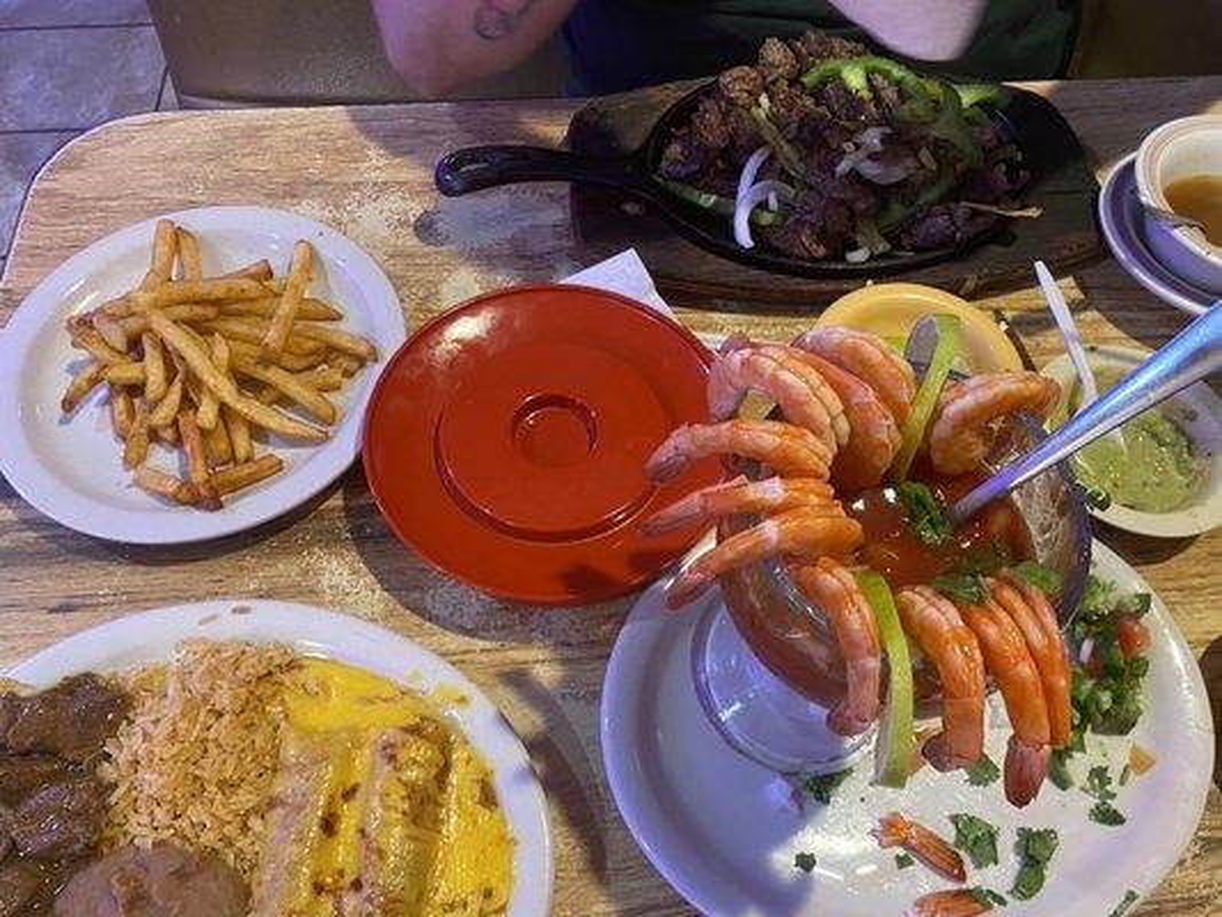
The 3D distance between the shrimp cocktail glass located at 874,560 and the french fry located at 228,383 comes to 33.9 centimeters.
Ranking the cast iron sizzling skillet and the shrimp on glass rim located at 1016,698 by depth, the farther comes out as the cast iron sizzling skillet.
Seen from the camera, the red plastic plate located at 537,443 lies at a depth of 83.7 centimeters.
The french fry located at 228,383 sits 84.4 centimeters from the camera.
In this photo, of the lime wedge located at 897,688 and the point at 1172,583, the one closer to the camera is the lime wedge located at 897,688.
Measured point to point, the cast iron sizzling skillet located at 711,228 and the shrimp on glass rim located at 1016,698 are 37.9 centimeters apart.
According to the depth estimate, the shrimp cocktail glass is 67.9 centimeters from the camera.
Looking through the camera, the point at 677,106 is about 95.9 centimeters away.
